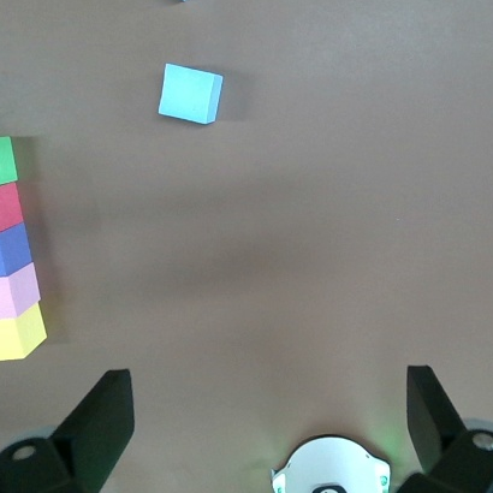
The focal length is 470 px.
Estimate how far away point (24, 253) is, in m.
0.656
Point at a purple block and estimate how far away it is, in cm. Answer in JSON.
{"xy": [0, 297], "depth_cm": 62.2}
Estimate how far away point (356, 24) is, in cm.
59.7
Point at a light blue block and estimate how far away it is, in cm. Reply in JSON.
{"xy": [190, 90], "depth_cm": 56.0}
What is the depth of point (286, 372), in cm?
71.0
